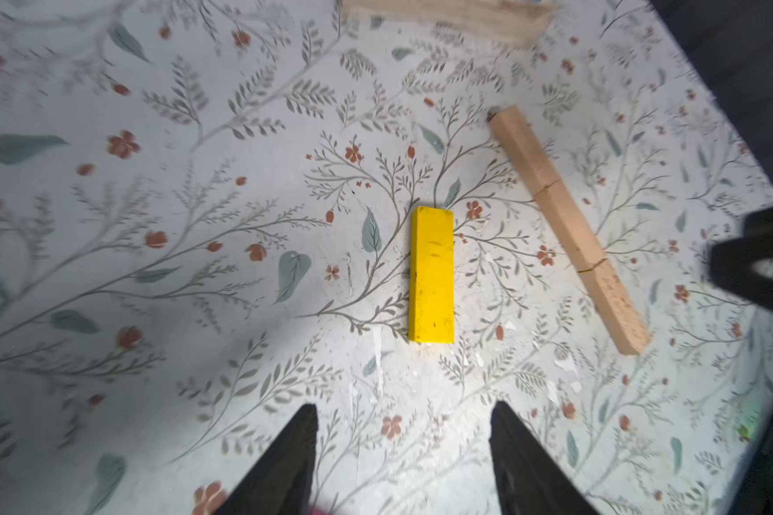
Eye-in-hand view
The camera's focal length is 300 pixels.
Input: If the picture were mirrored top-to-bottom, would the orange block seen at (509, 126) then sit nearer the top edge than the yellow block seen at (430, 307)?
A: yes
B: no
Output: B: no
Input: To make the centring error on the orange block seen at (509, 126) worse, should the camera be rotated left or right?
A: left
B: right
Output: A: left
